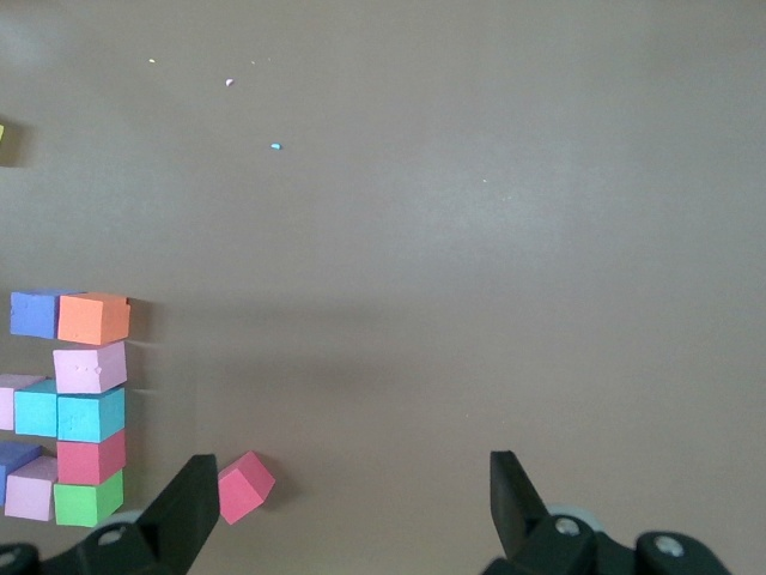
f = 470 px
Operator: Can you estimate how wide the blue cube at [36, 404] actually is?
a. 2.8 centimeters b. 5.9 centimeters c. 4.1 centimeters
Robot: b
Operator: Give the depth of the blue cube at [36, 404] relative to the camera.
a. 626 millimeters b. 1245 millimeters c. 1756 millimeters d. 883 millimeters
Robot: a
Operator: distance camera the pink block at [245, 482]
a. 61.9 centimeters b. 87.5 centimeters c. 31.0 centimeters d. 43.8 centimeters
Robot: a
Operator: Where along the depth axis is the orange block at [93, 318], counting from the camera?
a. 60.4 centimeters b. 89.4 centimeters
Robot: a
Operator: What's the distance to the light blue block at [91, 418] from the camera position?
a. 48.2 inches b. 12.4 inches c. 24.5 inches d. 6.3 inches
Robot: c
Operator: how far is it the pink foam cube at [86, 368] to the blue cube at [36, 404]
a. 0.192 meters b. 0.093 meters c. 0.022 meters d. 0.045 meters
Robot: b
